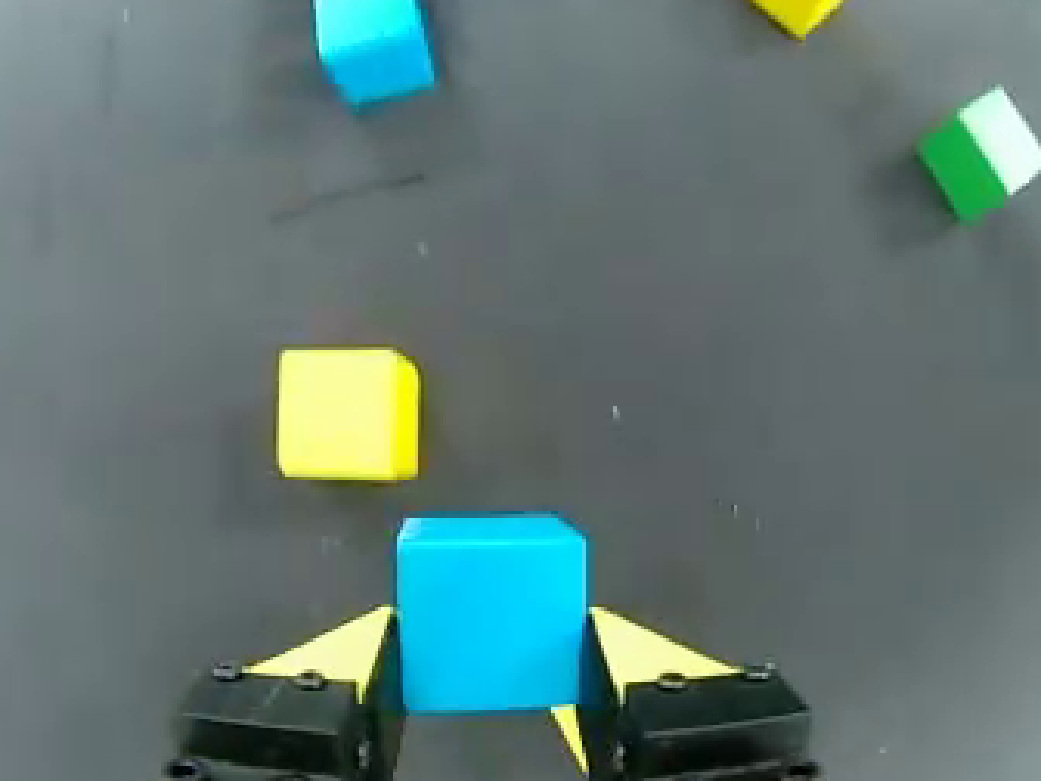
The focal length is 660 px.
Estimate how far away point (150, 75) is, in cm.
20.9
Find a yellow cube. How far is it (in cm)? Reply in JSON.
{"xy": [351, 413], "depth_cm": 15.9}
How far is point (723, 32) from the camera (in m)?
0.192
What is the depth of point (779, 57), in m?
0.190
